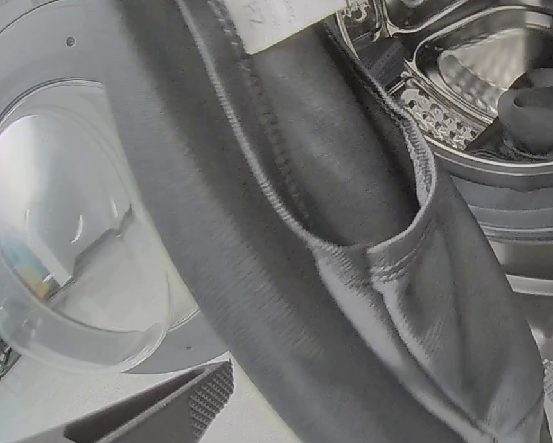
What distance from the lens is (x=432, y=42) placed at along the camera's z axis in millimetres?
448

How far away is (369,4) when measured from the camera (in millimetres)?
447

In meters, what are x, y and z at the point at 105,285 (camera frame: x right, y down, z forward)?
(-0.209, 0.076, 0.404)

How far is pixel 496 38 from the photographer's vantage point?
1.175 ft

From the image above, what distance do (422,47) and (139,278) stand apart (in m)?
0.530

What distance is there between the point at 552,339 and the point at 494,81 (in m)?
0.380

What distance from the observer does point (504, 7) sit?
1.029ft

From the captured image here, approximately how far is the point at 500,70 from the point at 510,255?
12.72 inches

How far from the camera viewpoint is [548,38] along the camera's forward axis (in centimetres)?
29.8

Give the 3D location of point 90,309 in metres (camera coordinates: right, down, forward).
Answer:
(-0.244, 0.112, 0.423)

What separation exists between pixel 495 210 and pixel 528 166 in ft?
0.226

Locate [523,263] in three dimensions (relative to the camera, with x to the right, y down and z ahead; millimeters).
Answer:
(205, 40, 231)

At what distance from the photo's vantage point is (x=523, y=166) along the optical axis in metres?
0.250

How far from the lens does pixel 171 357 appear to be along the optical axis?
0.427m

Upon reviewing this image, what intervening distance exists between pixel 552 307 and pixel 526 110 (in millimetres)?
195

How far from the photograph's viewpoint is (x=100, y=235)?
1.224ft

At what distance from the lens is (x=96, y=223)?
0.366 m
